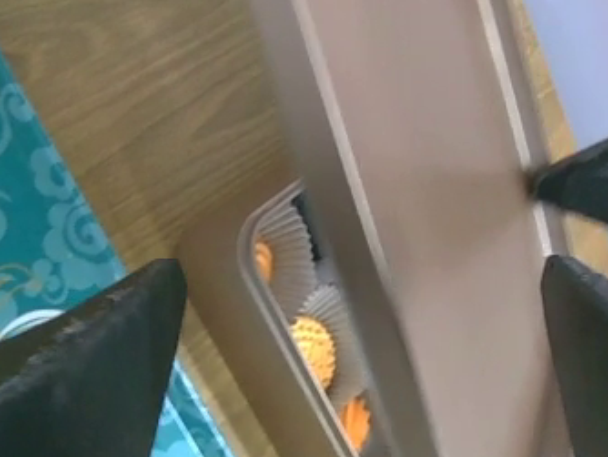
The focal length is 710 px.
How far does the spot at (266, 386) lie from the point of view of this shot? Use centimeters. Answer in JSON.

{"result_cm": 35.9}

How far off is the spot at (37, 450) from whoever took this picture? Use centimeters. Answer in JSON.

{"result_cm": 8.9}

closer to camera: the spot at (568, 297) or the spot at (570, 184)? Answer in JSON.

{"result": "spot at (568, 297)"}

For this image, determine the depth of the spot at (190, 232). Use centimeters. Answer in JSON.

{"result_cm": 35.9}

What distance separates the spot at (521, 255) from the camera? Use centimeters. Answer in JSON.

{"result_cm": 27.6}

